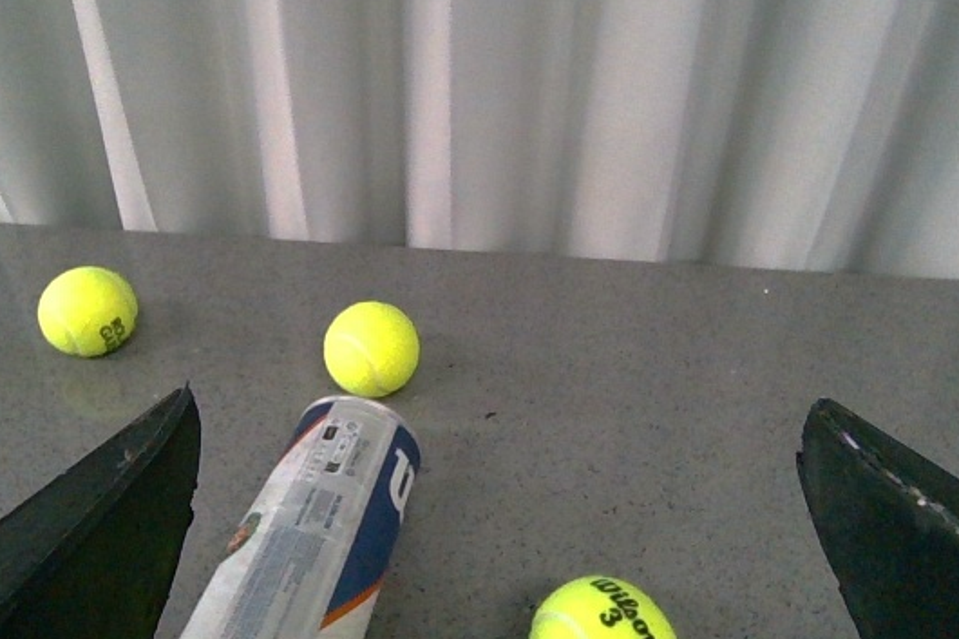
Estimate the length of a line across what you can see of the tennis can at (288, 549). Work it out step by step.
Physical span: about 7.2 cm
Endpoints: (240, 524), (378, 597)
Span in the image = sqrt((378 - 240)^2 + (597 - 524)^2) = 156 px
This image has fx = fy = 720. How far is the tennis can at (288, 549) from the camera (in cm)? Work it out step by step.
Depth = focal length * physical span / span in the image = 720 * 7.2 / 156 = 33.2 cm
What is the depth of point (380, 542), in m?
0.34
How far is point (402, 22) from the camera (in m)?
0.62
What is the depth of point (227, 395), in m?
0.53
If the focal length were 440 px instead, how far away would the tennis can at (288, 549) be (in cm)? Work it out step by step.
Depth = focal length * physical span / span in the image = 440 * 7.2 / 156 = 20.3 cm
